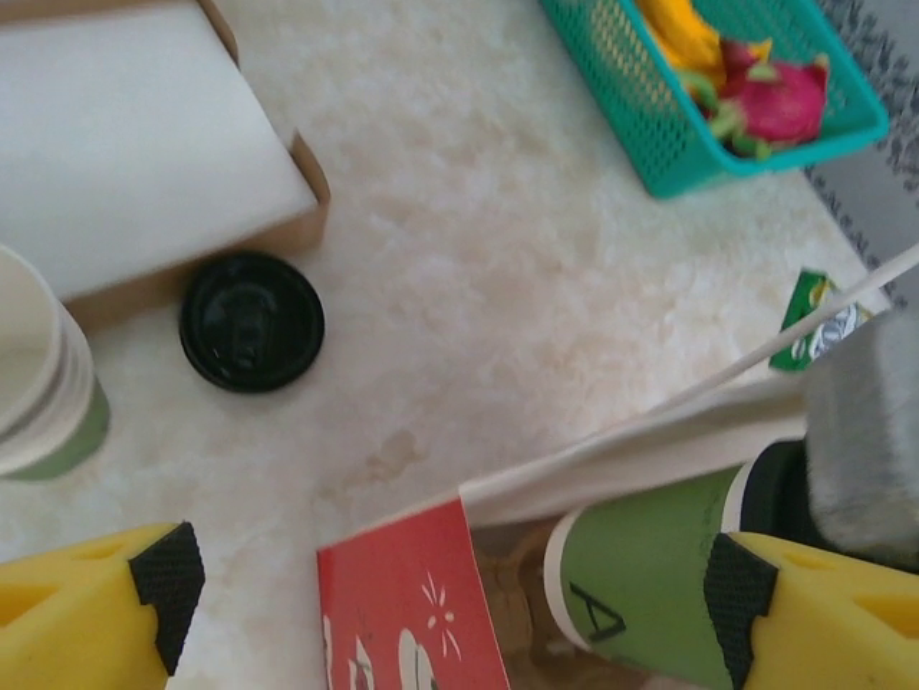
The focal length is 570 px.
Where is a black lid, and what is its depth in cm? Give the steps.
Pixel: (253, 322)
Edges: (180, 322), (323, 322)
Size in the image = 323 - 180 = 143 px
Physical size ≈ 8.8 cm
Depth = focal length * physical size / size in the image = 570 * 8.8 / 143 = 35.1 cm
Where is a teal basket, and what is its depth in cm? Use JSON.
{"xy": [668, 143], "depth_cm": 50.6}
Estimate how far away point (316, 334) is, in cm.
37.7
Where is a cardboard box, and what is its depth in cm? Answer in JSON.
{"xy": [117, 302], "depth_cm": 33.8}
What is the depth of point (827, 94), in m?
0.580
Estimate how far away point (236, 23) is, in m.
0.473
